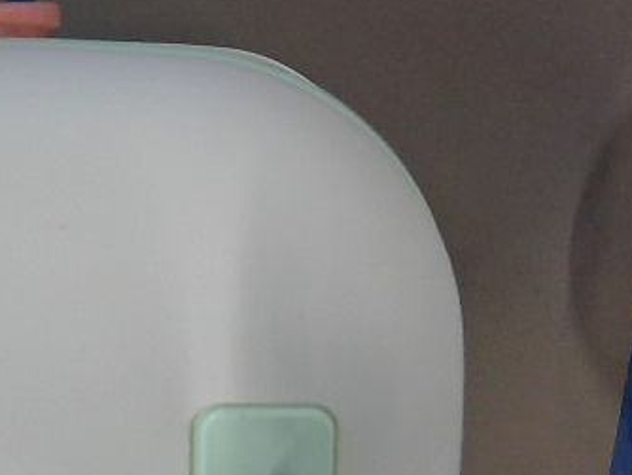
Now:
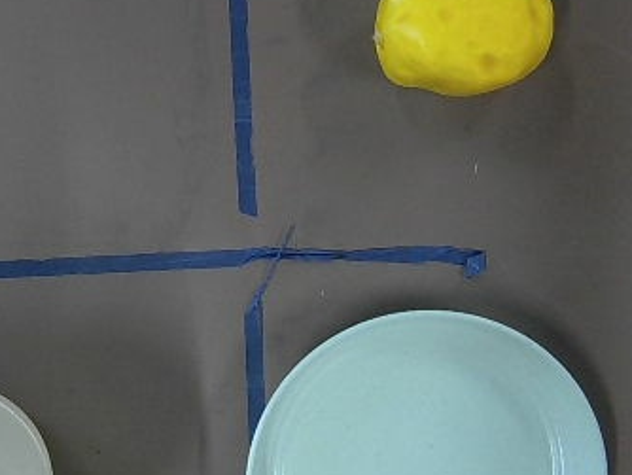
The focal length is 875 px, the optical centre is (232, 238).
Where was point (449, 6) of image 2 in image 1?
out of view
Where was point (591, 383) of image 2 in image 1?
out of view
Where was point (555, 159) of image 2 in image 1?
out of view
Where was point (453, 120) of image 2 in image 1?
out of view
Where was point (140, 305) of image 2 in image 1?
out of view
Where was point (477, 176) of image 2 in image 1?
out of view
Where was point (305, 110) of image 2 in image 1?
out of view
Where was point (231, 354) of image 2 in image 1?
out of view
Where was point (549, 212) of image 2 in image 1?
out of view
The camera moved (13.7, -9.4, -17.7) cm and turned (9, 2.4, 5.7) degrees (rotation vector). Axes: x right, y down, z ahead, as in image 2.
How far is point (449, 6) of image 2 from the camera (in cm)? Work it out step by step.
In image 1: out of view, so can't triangulate
Depth ≈ 43.2 cm
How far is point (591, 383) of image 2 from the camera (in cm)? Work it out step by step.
In image 1: out of view, so can't triangulate
Depth ≈ 50.5 cm
